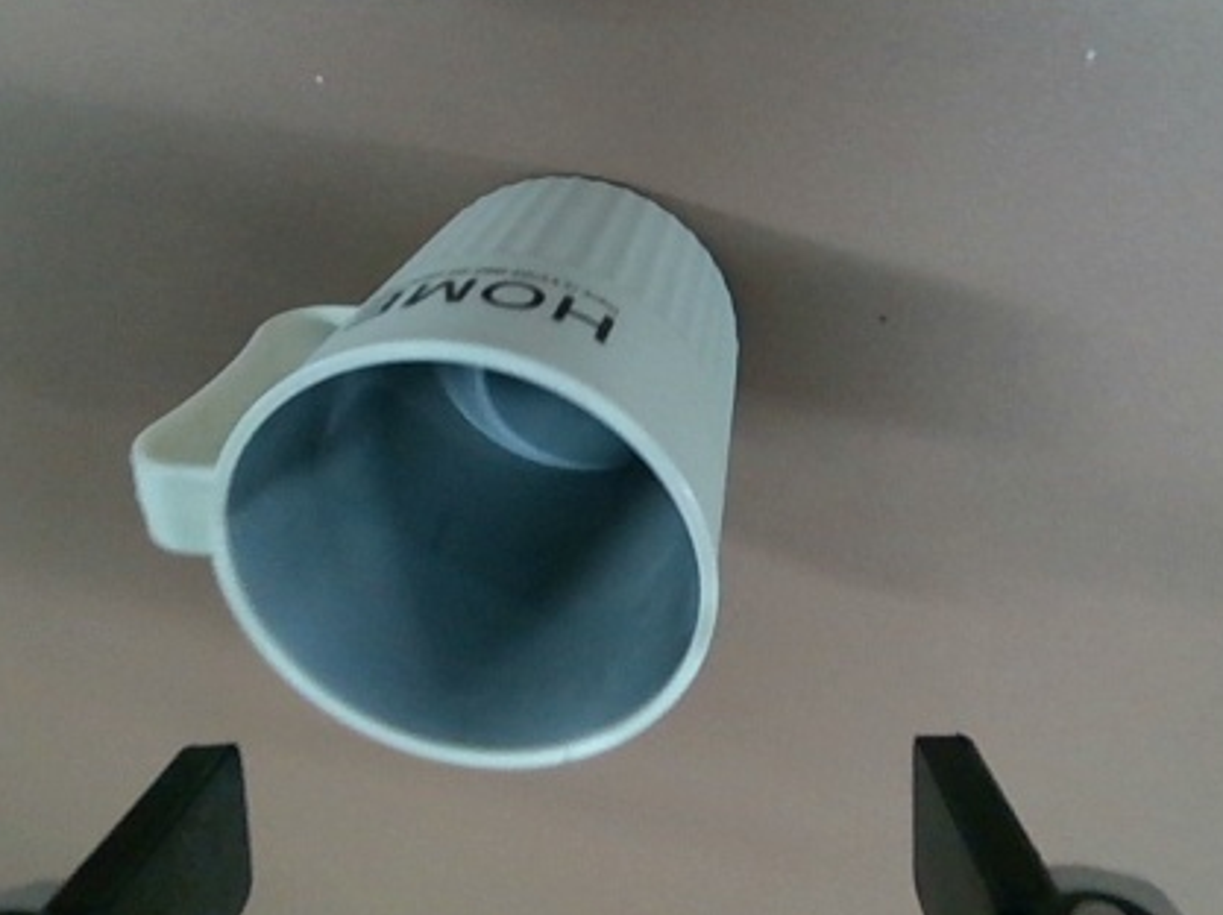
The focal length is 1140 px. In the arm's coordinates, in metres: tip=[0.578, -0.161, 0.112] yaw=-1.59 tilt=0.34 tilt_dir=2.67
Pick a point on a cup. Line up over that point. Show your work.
Cup: at (447, 485)
Going straight down, the gripper lands at: (684, 386)
Gap right in the image ≈ -0.052 m
Gap up in the image ≈ -0.015 m
Image right, in the arm's axes = (cos(yaw), sin(yaw)) = (cos(-1.59), sin(-1.59)) = (-0.019, -1.000)
Image up, in the arm's axes = (-sin(yaw), cos(yaw)) = (1.000, -0.019)
Move = gap right × image right + gap up × image up = -0.052 × (-0.019, -1.000) + (-0.015) × (1.000, -0.019) = (-0.014, 0.052) m
New position = tip + move = (0.578, -0.161) + (-0.014, 0.052) = (0.564, -0.109) m
Length of the move = √((-0.014)² + 0.052²) = 0.054 m
Lined up to begin with (within 0.02 m)? 0.054 ≥ 0.02, so no
